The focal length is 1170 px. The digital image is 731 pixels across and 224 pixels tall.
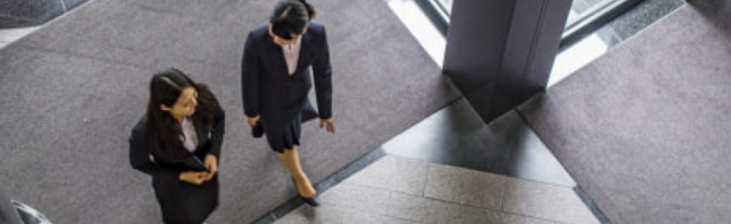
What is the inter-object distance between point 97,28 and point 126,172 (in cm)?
107

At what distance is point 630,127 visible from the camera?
263 inches

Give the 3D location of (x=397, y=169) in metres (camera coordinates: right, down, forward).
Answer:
(0.18, 0.32, 6.43)

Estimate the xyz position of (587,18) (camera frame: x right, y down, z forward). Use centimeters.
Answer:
(133, -56, 702)

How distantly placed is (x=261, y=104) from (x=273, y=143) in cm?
34

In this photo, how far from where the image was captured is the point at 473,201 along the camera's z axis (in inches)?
250

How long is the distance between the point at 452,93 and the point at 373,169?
706 mm

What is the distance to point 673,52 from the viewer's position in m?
6.99

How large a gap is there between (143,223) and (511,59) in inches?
84.4

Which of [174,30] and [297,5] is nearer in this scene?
[297,5]

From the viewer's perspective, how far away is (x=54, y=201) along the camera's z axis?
625cm

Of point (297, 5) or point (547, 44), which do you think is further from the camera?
point (547, 44)

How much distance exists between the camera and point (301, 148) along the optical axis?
257 inches

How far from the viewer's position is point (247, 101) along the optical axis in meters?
5.58

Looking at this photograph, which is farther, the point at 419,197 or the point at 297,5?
the point at 419,197

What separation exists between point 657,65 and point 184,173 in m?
3.11

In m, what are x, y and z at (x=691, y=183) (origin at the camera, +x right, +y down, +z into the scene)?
(1.79, 0.39, 6.45)

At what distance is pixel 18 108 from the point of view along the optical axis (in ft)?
21.7

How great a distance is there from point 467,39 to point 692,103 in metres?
1.44

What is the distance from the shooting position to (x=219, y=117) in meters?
5.19

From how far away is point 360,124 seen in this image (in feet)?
21.7
